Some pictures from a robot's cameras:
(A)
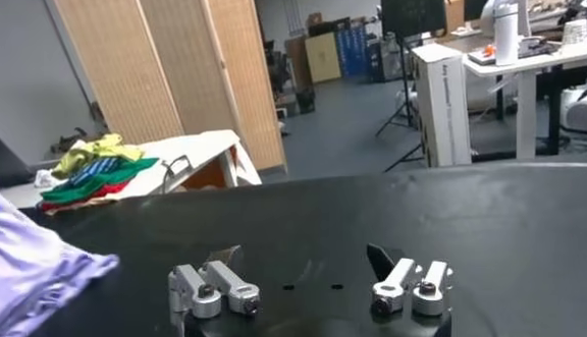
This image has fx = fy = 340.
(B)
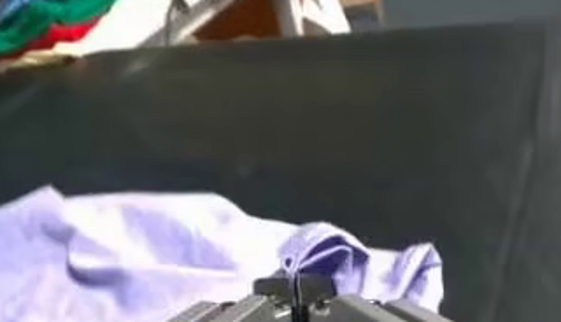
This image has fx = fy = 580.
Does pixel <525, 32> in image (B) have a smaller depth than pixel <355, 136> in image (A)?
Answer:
Yes.
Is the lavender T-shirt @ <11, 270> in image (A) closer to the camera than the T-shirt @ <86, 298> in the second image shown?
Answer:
No.
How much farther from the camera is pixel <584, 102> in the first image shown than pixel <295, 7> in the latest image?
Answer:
1.05 m.
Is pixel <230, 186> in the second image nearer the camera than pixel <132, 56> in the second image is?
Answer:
Yes.
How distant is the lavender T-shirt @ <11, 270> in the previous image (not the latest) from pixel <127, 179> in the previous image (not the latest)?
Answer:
0.49 m.
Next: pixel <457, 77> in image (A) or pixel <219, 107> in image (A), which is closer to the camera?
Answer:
Pixel <457, 77> in image (A).
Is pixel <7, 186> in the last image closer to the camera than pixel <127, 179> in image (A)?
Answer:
Yes.
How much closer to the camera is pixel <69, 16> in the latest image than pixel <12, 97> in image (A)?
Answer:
2.55 m.
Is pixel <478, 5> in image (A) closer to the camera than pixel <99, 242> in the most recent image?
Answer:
No.
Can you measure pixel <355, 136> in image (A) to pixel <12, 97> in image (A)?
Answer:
3.48 m.
